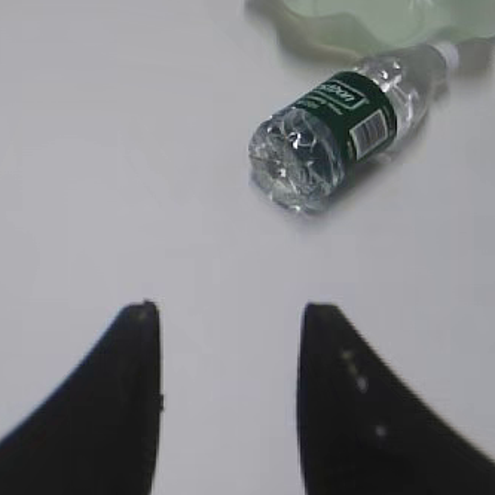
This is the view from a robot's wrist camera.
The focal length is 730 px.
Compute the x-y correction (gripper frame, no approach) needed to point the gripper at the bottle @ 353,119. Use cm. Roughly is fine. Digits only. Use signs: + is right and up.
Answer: 8, -6
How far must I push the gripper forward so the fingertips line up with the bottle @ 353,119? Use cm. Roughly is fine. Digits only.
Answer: 32
